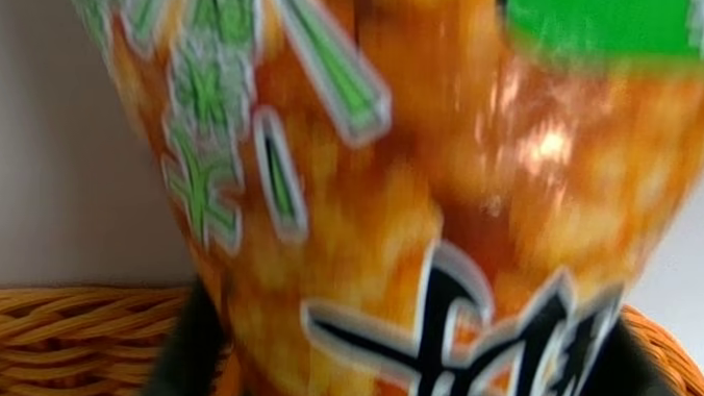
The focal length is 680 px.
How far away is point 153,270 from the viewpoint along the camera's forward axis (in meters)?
0.170

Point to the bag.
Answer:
(398, 150)

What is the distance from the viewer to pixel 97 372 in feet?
0.564

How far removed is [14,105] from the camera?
0.128m

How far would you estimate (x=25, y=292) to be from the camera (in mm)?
163

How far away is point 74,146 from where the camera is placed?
13.8 centimetres
